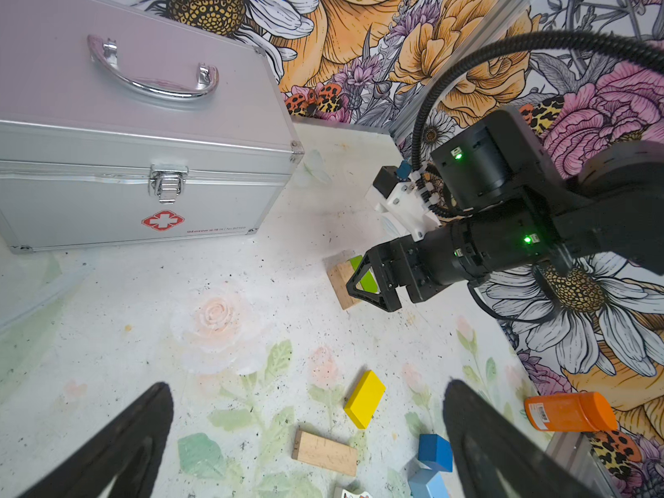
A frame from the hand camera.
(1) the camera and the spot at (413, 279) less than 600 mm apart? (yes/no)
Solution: yes
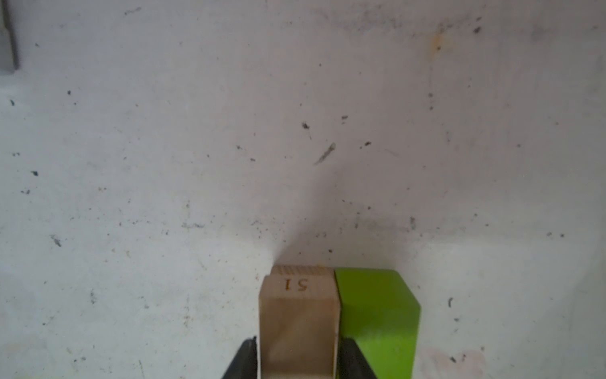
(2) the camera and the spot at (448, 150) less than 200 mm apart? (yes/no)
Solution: yes
